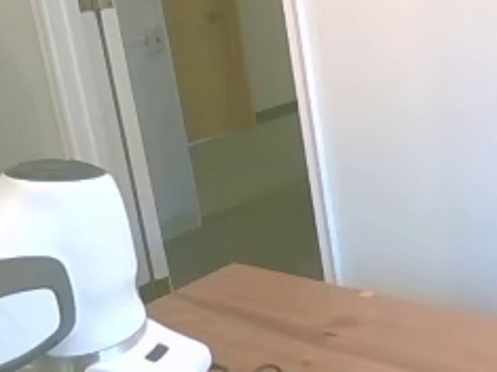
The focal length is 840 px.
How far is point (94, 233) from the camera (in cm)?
58.1
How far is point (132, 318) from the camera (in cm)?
61.8
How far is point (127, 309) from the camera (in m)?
0.616
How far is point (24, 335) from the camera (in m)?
0.539
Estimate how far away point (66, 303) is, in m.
0.559
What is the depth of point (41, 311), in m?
0.544
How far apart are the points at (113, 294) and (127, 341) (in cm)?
3.9
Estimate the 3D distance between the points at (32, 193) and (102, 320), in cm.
10.6
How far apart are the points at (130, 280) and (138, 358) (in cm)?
5.8
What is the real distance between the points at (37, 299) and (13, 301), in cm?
1.5
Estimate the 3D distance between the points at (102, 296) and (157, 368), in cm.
6.6
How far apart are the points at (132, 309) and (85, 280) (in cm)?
5.2
